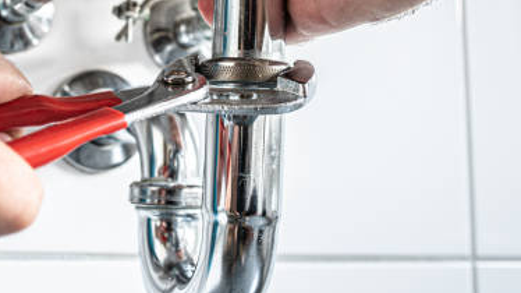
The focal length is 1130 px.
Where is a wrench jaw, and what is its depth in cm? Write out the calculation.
Position in the image: (222, 89)
Opposite edges: (119, 95), (315, 83)
Apparent size = sqrt((315 - 119)^2 + (95 - 83)^2) = 196 px
Physical size: about 8.2 cm
Distance from the camera = focal length * physical size / apparent size = 1130 * 8.2 / 196 = 47.3 cm
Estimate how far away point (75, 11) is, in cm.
62.3
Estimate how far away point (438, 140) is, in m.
0.713
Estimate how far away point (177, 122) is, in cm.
53.9
